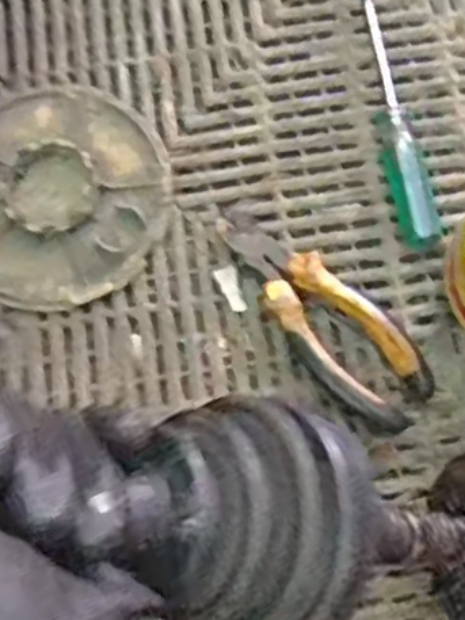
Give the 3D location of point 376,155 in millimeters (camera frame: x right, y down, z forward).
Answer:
(90, -96, 551)

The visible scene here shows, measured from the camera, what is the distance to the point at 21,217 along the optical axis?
0.537 m

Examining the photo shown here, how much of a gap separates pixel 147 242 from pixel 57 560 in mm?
300

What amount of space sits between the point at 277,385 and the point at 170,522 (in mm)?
235

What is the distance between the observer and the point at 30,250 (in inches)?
21.06

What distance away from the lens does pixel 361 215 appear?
0.541 m

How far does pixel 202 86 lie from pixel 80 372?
0.635 feet

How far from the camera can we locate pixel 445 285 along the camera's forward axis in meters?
0.529

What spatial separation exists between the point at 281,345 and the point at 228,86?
0.554ft

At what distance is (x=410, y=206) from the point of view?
1.706 feet

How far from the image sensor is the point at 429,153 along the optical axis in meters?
0.545

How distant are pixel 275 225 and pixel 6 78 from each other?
0.645 feet

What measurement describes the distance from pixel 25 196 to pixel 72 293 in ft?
0.232

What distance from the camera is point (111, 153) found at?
0.545 metres

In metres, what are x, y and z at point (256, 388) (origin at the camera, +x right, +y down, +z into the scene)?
(0.014, 0.045, 0.523)

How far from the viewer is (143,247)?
1.754ft

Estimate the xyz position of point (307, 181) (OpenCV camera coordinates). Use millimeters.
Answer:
(46, -79, 545)

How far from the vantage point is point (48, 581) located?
0.244 m
